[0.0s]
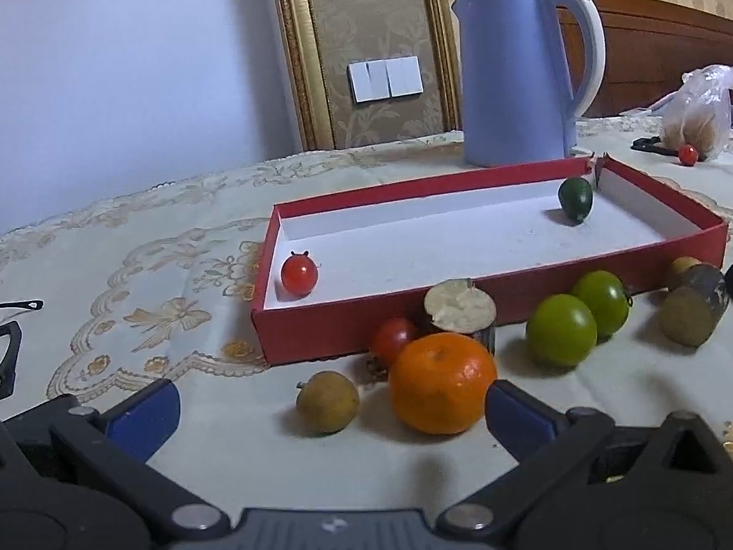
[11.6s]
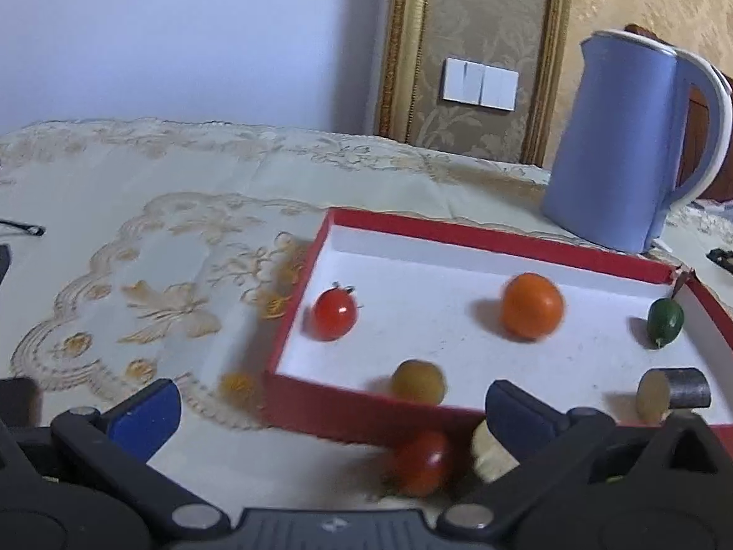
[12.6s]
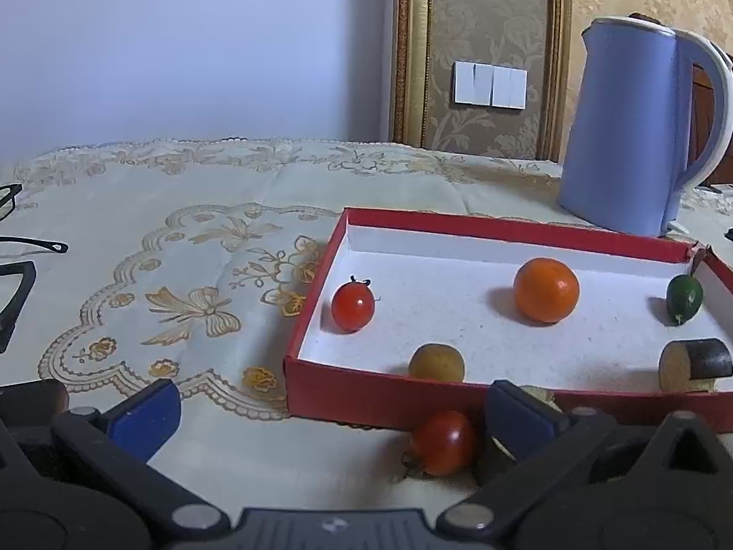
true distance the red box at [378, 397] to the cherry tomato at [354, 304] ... 8cm.
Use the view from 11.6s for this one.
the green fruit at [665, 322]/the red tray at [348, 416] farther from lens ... The green fruit.
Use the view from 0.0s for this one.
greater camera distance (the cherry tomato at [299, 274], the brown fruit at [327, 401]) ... The cherry tomato.
